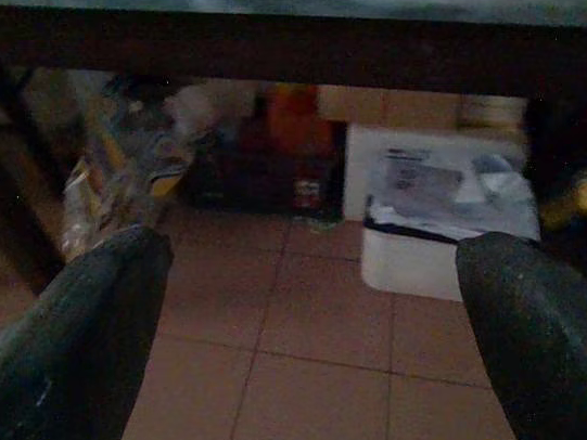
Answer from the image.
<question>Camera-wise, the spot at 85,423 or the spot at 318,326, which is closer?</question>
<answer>The spot at 85,423, by the look of it.</answer>
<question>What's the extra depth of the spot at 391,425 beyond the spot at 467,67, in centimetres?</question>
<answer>About 40.5 centimetres further away.</answer>
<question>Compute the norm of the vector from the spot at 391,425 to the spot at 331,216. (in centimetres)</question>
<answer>51.8 centimetres</answer>
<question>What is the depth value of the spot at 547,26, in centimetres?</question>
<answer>I'd say 33.1 centimetres.</answer>
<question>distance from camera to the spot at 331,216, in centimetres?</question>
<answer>It's 112.4 centimetres away.</answer>
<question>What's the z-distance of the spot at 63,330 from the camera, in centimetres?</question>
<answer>6.2 centimetres from the camera.</answer>
